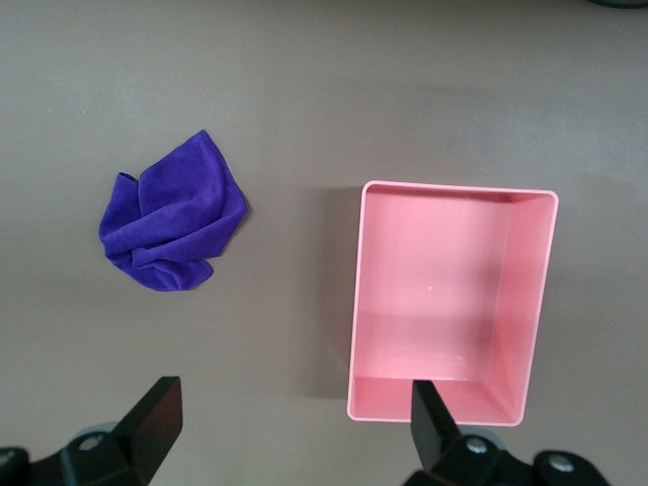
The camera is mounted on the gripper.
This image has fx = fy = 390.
Question: Sideways, where's the cloth at (172, 220) compared to the fingertips?
(A) left by 7.9 in (B) right by 7.9 in
Answer: (A) left by 7.9 in

Question: What forward distance along the gripper's pointing direction separates the fingertips from the cloth at (172, 220)?
(A) 15.4 in (B) 8.9 in (C) 5.2 in
Answer: (A) 15.4 in

Question: How far vertically does the cloth at (172, 220) sit from the gripper's forward line, in the gripper's own frame?
(A) down by 1.9 in (B) up by 1.9 in
Answer: (B) up by 1.9 in

